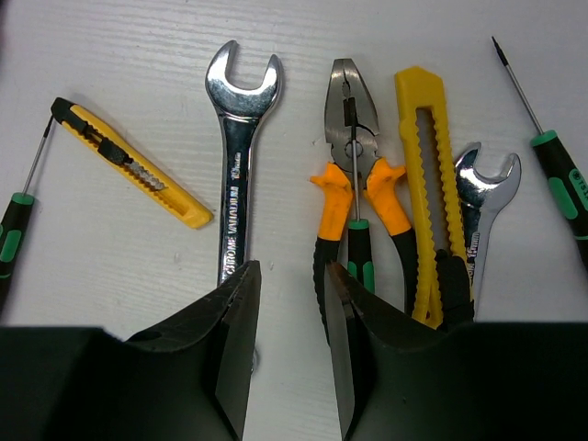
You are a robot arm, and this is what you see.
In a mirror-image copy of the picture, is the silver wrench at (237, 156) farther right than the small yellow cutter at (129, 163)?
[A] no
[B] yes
A

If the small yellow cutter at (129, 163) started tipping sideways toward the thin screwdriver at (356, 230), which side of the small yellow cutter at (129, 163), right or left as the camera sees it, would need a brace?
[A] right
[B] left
A

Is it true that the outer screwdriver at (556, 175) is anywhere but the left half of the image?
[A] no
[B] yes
B

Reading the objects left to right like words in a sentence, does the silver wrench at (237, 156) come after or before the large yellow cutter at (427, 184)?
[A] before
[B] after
A

